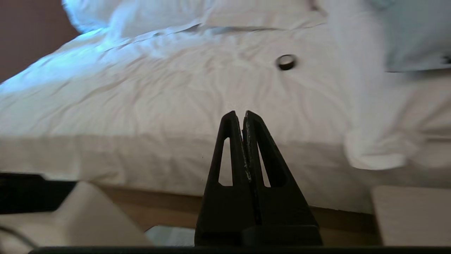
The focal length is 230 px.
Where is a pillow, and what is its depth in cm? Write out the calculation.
Position in the image: (287, 14)
Edges: (208, 14), (321, 14)
Size in pixels = 321 − 208 = 113 px
Actual size ≈ 44.1 cm
Depth = focal length × actual size / size in pixels = 230 × 44.1 / 113 = 89.8 cm
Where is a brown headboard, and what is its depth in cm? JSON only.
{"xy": [36, 28], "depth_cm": 201.4}
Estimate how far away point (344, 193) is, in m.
0.52
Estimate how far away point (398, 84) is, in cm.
38.3
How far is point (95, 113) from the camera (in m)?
0.70
